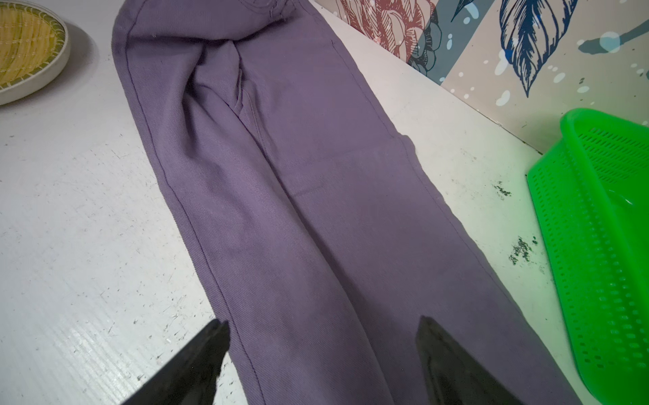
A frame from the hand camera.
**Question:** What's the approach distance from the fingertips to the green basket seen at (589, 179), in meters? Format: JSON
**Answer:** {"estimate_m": 0.187}

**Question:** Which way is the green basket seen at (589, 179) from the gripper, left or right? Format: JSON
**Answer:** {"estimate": "right"}

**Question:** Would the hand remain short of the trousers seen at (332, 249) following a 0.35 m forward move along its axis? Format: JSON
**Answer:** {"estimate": false}

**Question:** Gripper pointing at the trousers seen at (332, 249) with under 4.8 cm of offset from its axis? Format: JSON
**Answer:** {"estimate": false}

